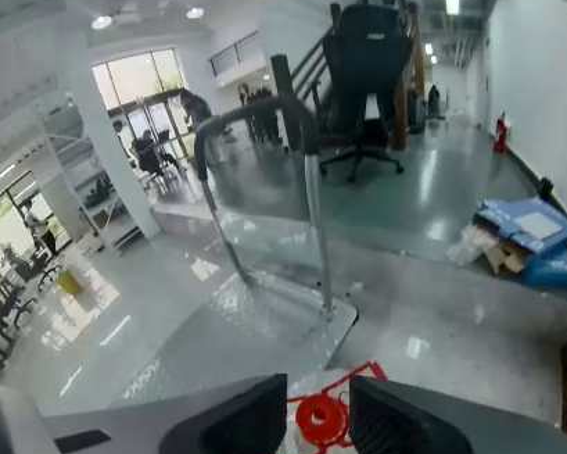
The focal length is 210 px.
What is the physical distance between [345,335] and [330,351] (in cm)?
7.8

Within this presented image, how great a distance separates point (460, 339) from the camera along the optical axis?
1.832 feet

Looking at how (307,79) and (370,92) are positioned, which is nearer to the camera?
(370,92)

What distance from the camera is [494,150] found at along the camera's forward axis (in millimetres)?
1703

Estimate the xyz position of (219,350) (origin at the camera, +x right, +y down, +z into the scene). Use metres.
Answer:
(-0.245, 0.430, 0.669)

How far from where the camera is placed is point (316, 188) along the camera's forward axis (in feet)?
1.568

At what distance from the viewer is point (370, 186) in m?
1.325

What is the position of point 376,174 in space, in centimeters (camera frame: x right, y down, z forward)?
(68.0, -41.9, 150.5)

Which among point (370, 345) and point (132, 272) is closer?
point (370, 345)

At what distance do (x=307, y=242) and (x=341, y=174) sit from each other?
1.239 meters

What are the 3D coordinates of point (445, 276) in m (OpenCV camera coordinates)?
(0.582, 0.157, 0.605)

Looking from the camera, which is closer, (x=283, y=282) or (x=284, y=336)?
(x=284, y=336)

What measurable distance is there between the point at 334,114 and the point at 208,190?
37.61 inches

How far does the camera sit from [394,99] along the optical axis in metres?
1.189

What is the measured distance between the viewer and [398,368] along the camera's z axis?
0.568 metres

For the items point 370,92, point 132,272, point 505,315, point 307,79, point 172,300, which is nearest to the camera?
point 505,315

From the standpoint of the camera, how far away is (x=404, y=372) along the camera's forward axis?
547 millimetres

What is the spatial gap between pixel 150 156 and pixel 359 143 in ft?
14.444

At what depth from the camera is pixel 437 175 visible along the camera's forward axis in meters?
1.303

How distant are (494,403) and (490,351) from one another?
0.678 feet

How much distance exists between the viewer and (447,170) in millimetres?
1370

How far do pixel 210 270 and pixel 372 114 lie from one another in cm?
147.9

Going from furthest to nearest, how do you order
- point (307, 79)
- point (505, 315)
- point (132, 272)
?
point (307, 79) → point (132, 272) → point (505, 315)
